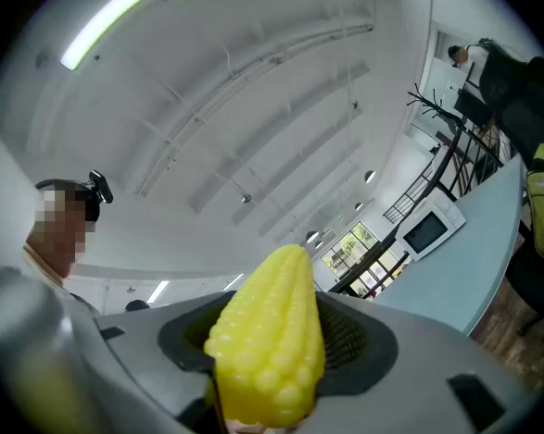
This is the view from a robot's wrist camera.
The actual distance between the point at (320, 117) and the point at (355, 159) is close to 3.05 meters.
Seen from the camera, the point at (270, 245) lies at a depth of 5.46 meters.
Between the point at (355, 159) and the point at (203, 167), the more distant from the lens is the point at (355, 159).
Between the point at (279, 223) and the point at (320, 117), the nearer to the camera turns out to be the point at (320, 117).
